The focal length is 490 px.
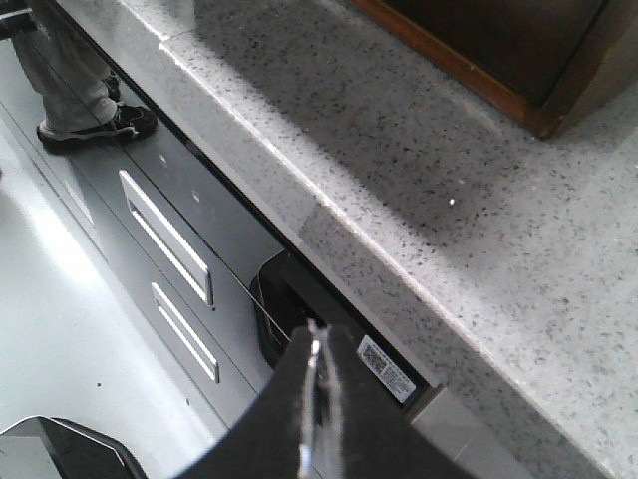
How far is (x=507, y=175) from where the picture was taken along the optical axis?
0.238 m

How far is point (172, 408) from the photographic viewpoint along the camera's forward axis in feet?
3.244

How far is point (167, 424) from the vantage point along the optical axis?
0.971m

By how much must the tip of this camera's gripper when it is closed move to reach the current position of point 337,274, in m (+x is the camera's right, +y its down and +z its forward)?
(0.006, -0.009, 0.120)

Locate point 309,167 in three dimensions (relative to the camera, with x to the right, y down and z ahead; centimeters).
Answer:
(-0.6, -2.9, 22.7)

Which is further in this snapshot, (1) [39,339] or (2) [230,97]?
(1) [39,339]

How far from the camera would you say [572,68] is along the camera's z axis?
8.85 inches

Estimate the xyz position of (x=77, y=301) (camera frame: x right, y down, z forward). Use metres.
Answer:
(-0.552, 0.164, 1.106)

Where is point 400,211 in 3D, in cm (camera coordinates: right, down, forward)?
(3.4, -0.8, 21.7)

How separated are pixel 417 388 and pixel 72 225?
1.174 m

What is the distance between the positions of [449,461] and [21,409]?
112.5cm

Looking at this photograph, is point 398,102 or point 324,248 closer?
point 324,248

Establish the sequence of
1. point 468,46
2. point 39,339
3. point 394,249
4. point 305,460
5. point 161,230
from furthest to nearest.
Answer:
point 39,339 > point 161,230 > point 468,46 > point 394,249 > point 305,460

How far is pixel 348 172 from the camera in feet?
0.748

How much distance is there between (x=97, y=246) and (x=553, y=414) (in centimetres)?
117.9

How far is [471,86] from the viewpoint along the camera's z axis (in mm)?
272

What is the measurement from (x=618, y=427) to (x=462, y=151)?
135 mm

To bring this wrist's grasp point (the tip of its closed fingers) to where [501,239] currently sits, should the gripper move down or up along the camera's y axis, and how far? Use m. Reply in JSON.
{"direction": "up", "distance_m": 0.027}

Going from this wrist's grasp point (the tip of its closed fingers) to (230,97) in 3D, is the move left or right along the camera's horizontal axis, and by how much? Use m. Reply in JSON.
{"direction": "left", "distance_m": 0.048}

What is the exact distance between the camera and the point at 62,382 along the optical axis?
999 millimetres

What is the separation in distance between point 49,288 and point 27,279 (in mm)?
58

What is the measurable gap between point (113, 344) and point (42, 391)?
0.152 meters

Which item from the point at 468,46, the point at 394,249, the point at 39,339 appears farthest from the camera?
the point at 39,339

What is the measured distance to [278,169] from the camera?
0.233 metres

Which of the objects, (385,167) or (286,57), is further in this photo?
(286,57)

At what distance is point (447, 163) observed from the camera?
0.784 ft

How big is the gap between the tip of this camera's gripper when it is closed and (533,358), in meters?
0.100
